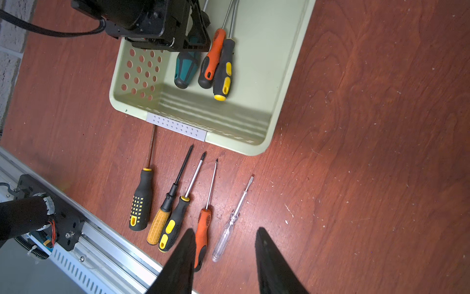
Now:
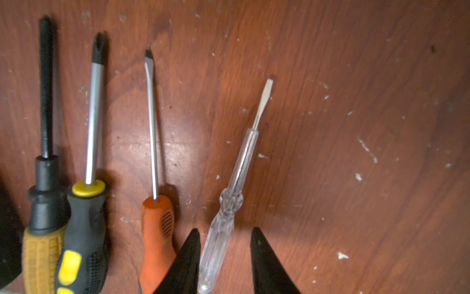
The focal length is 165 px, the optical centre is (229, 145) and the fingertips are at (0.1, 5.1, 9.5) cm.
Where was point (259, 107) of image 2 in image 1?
[248, 184]
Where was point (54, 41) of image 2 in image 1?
[191, 150]
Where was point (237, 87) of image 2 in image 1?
[242, 175]
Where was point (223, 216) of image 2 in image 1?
[229, 224]
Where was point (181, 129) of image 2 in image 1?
[221, 185]
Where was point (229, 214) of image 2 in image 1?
[231, 223]
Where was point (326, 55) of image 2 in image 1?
[272, 172]
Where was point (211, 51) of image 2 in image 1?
[236, 163]
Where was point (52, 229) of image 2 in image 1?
[167, 210]
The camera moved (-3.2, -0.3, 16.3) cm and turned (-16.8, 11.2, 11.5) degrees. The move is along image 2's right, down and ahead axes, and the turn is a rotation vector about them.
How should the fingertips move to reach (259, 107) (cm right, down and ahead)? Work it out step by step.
In image 1: (248, 184)
Lens distortion: small
With the camera's turn undone = (248, 184) rotated by (16.8, -11.2, -11.5) degrees = (218, 134)
Disparity in x = 218 - 259 = -41 px
Pixels from centre = 218 - 229 = -11 px
Depth = (focal length * move right - pixels from centre * move ahead) / disparity = (165 * (-3.2) - (-11) * 16.3) / (-41) = (-528 - (-179.3)) / (-41) = -348.7 / (-41) = 8.5 cm
Right of the camera: about 1.5 cm
Down from the camera: about -1.8 cm
Offset = (right, down, depth) - fingertips = (1.5, -1.8, 8.5) - (0.1, 5.1, 9.5) = (1.4, -6.9, -1.0) cm
Between the fingers? no
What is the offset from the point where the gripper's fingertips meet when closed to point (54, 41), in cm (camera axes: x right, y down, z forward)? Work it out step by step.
In image 1: (191, 150)
Lens distortion: small
With the camera's turn undone = (191, 150) rotated by (16.8, -11.2, -11.5) degrees = (150, 111)
Disparity in x = 150 - 54 = 96 px
Pixels from centre = 150 - 229 = -79 px
Depth = (focal length * move right - pixels from centre * move ahead) / disparity = (165 * (-3.2) - (-79) * 16.3) / 96 = (-528 - (-1287.7)) / 96 = 759.7 / 96 = 7.9 cm
Right of the camera: about -8.5 cm
Down from the camera: about -4.7 cm
Offset = (right, down, depth) - fingertips = (-8.5, -4.7, 7.9) - (0.1, 5.1, 9.5) = (-8.6, -9.8, -1.6) cm
Between the fingers? no
